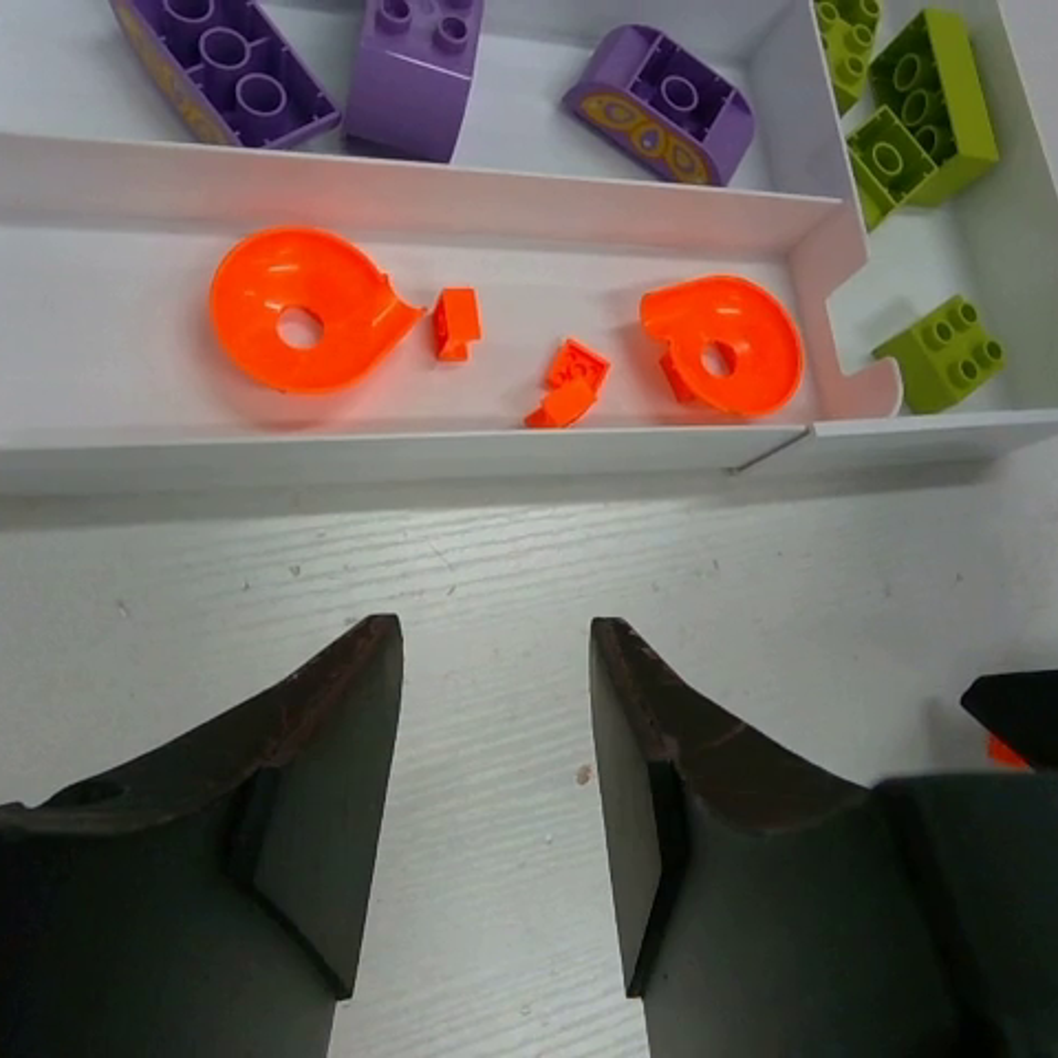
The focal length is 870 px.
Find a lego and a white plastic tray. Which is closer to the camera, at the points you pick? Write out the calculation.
Lego: pixel (646, 93), depth ≈ 28.3 cm
White plastic tray: pixel (78, 225), depth ≈ 22.9 cm
Comparison: 22.9 < 28.3
Answer: white plastic tray
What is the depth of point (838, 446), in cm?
26.4
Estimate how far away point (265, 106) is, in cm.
23.9
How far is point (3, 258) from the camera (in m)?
0.221
